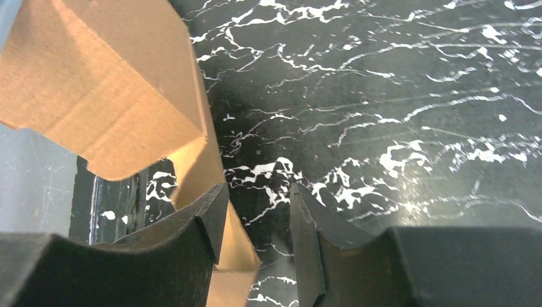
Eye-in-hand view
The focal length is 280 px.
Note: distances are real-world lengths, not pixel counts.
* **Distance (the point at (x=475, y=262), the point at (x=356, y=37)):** 0.320m.
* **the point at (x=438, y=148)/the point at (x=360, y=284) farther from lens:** The point at (x=438, y=148).
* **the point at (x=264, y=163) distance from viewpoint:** 0.326m.
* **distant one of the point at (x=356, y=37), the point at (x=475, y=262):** The point at (x=356, y=37).
